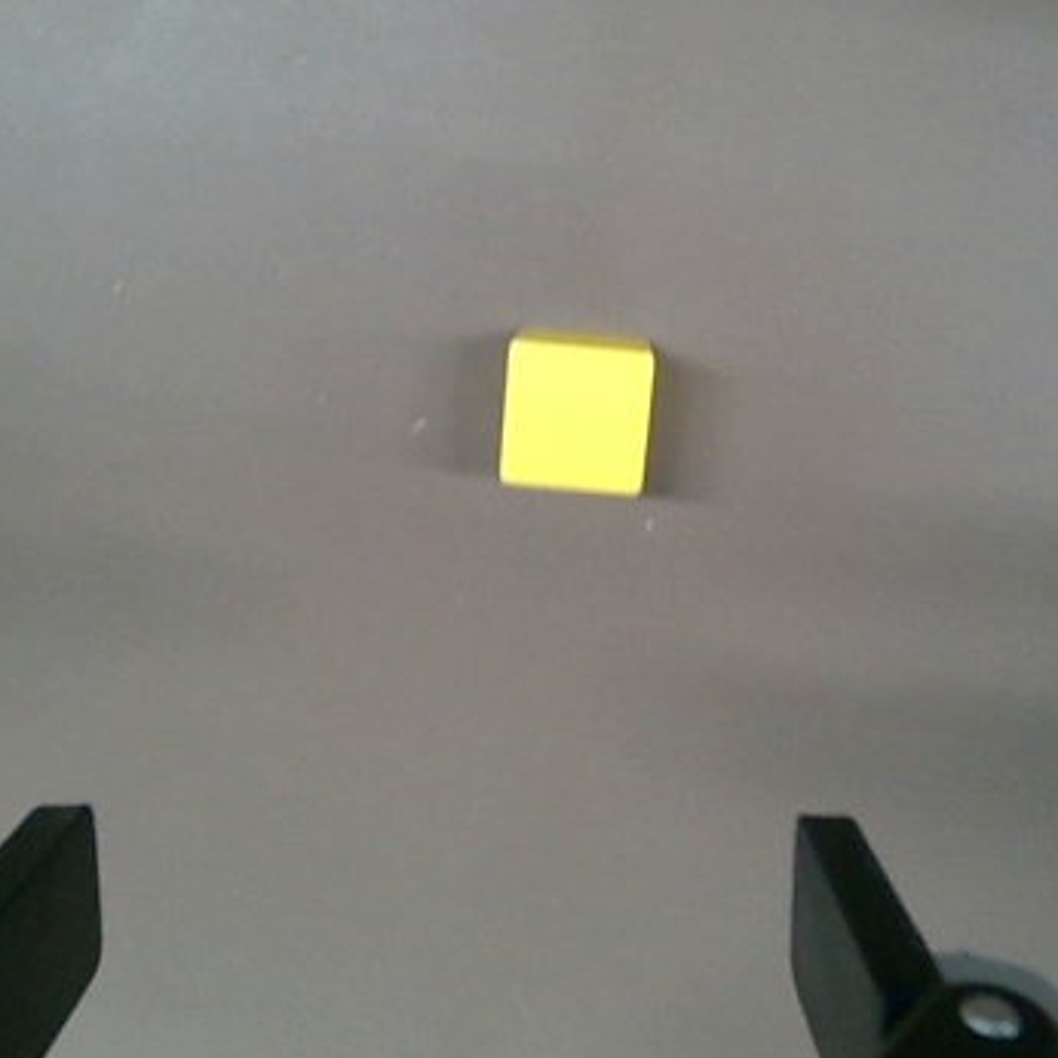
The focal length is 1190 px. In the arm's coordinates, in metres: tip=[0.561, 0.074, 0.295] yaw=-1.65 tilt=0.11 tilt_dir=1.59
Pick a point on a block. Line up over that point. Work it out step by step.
Block: pixel (578, 418)
Where the gripper would land: (576, 492)
Error right in the picture ≈ 0.001 m
Error up in the picture ≈ 0.026 m
Picture right, in the arm's axes = (cos(yaw), sin(yaw)) = (cos(-1.65), sin(-1.65)) = (-0.079, -0.997)
Picture up, in the arm's axes = (-sin(yaw), cos(yaw)) = (0.997, -0.079)
Move = error right × picture right + error up × picture up = 0.001 × (-0.079, -0.997) + 0.026 × (0.997, -0.079) = (0.026, -0.003) m
Goal = tip + move = (0.561, 0.074) + (0.026, -0.003) = (0.587, 0.071) m
Distance to move = √(0.026² + (-0.003)²) = 0.026 m
Lined up before the move (within 0.02 m)? 0.026 ≥ 0.02, so no
